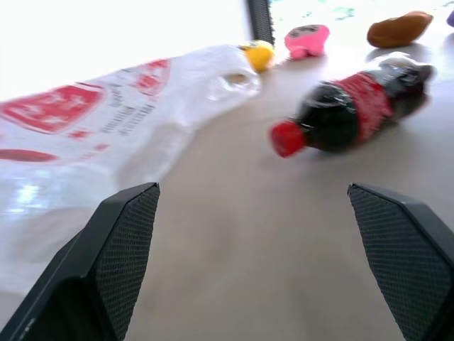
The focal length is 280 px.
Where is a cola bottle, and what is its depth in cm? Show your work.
Position in the image: (342, 113)
Opposite edges: (341, 80), (367, 139)
Size in the image = √((367 − 341)² + (139 − 80)²) = 64 px
Physical size ≈ 5.6 cm
Distance = focal length × physical size / size in the image = 280 × 5.6 / 64 = 24.5 cm
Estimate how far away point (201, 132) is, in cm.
36.5
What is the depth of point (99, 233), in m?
0.065
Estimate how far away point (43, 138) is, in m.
0.298
